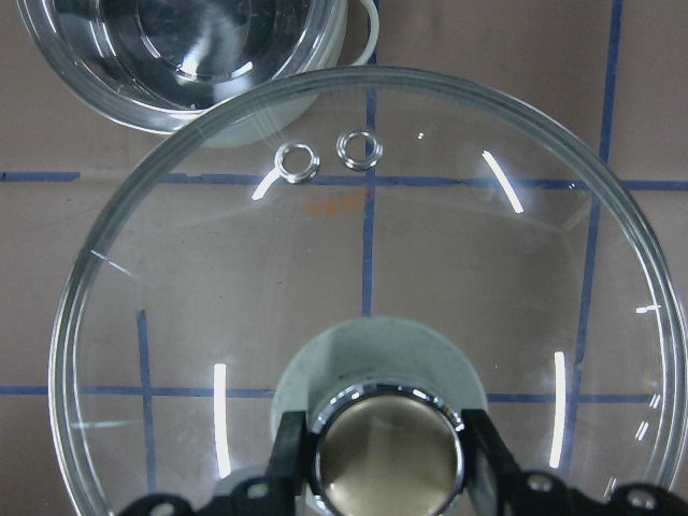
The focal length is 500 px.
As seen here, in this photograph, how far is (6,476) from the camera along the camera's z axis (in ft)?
1.91

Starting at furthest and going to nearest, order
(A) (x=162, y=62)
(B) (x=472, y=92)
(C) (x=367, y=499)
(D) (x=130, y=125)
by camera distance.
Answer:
1. (A) (x=162, y=62)
2. (D) (x=130, y=125)
3. (B) (x=472, y=92)
4. (C) (x=367, y=499)

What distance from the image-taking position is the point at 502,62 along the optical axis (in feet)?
1.62

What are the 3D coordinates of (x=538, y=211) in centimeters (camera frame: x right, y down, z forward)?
(19.6, -4.8, 51.2)

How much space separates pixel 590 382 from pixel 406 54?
40.1cm

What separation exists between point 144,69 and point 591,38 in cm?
42.6

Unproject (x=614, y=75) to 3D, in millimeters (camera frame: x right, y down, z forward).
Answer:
(266, -181, 494)

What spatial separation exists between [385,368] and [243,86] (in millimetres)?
370

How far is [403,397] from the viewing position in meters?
0.14

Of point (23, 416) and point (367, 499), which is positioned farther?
point (23, 416)

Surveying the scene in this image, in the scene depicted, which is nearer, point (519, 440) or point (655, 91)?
point (655, 91)

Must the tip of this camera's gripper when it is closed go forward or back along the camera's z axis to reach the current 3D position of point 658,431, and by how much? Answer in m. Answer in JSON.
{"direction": "forward", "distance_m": 0.037}

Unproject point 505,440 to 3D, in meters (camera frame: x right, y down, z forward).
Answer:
(0.179, 0.205, 0.562)

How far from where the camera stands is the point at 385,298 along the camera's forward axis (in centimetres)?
53.7

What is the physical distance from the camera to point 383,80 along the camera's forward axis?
0.18 m

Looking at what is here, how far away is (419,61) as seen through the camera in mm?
495

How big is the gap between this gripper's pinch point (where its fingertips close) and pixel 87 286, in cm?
12.2

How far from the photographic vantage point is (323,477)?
0.436 ft

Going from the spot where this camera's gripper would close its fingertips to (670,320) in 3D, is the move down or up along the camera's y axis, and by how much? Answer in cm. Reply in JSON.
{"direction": "up", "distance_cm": 3.4}

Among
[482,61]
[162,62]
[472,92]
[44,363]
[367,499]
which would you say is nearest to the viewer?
[367,499]

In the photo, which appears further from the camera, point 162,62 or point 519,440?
point 519,440

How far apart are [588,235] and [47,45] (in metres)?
0.52

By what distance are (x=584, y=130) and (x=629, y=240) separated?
1.159ft

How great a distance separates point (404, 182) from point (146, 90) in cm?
25.5

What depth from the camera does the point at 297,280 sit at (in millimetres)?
524

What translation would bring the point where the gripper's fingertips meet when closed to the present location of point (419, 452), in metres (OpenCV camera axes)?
(0.008, -0.006, -0.027)

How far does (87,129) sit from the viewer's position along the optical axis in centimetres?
51.0
